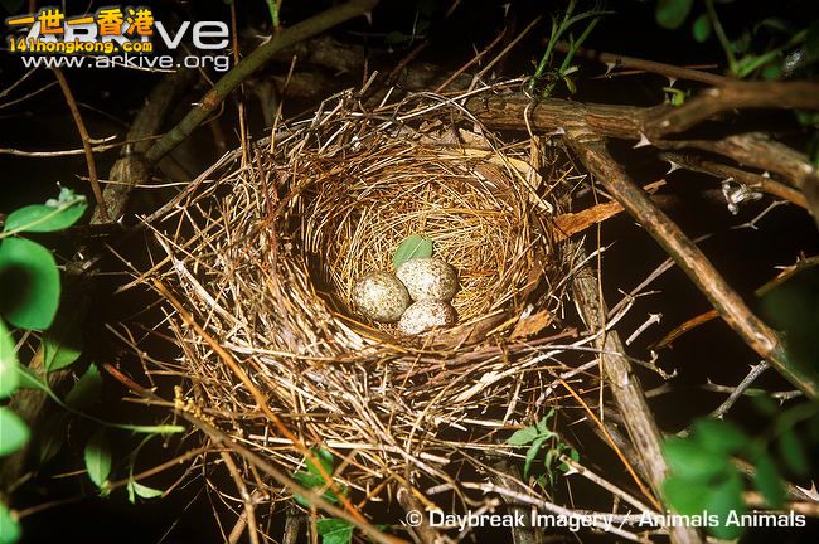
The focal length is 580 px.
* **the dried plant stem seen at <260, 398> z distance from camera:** 0.19 m.
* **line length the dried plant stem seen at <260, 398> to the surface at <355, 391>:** 0.03 m.
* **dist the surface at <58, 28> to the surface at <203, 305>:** 0.11 m.
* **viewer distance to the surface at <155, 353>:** 0.23 m.
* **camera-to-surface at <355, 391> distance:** 0.19 m.
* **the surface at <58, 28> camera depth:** 0.20 m.
